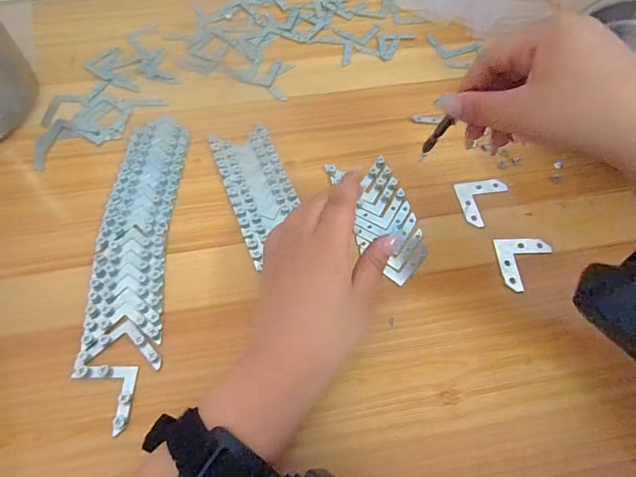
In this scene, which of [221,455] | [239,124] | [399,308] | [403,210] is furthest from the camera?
[239,124]

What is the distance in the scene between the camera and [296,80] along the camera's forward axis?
43.4 cm

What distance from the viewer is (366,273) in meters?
0.271

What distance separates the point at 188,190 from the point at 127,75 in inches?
6.50

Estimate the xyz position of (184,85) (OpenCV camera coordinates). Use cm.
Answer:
(-13.3, -15.2, 42.6)

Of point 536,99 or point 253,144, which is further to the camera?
point 253,144

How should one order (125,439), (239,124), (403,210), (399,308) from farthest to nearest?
1. (239,124)
2. (403,210)
3. (399,308)
4. (125,439)

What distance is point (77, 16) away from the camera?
0.475 metres

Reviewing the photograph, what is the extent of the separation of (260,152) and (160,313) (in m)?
0.162

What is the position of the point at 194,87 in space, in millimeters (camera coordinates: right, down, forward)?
(-121, -149, 424)

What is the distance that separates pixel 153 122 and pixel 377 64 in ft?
0.756

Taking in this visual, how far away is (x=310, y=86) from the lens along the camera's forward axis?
0.433 metres

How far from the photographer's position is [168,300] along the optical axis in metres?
0.313

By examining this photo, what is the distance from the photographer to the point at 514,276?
323 mm

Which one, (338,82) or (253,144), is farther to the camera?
(338,82)

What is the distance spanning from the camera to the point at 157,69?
0.437 meters

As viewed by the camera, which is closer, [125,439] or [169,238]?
[125,439]

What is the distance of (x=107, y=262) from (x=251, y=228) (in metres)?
0.111

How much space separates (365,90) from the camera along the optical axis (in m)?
0.427

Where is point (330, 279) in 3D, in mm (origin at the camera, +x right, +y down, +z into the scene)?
(7, 24, 250)

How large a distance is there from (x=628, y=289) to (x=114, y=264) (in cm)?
33.1

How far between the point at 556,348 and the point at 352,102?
0.272 metres

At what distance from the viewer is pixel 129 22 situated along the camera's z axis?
0.478 metres
